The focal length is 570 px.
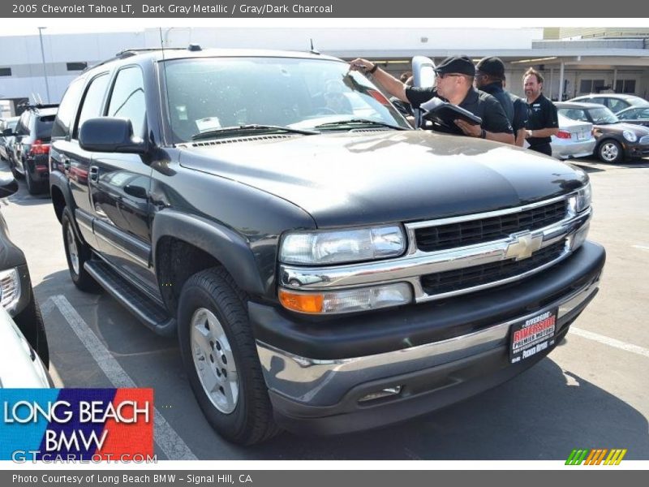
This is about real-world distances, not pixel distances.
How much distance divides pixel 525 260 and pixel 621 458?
1072 mm

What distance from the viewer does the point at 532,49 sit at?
3120cm

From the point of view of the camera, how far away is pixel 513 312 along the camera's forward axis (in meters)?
2.48

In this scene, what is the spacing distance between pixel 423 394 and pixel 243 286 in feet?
2.83

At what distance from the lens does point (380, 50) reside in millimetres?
29000

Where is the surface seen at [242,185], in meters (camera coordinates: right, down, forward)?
(-0.37, -0.26, 2.52)

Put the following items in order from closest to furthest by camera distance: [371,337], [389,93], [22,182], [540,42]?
[371,337] → [389,93] → [22,182] → [540,42]

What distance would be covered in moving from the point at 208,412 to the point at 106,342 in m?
1.68

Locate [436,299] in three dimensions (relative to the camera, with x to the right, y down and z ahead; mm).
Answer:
(460, 233, 2338)

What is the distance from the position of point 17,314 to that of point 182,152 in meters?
1.31

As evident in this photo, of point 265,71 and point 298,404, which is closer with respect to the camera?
point 298,404

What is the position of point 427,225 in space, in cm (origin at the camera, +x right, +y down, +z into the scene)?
(42, -7, 228)

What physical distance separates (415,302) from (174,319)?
157 centimetres

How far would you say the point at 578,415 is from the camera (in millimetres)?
3102

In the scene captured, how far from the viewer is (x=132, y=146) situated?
10.5 ft

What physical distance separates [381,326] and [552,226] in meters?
1.15

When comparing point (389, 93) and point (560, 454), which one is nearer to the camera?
point (560, 454)

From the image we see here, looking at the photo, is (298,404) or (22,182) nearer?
(298,404)

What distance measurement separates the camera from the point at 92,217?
4.39m

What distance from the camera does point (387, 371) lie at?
2.18 meters

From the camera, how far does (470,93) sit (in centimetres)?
474

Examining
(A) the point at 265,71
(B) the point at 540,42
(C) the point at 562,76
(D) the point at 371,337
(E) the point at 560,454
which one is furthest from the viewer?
(B) the point at 540,42

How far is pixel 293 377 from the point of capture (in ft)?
7.24
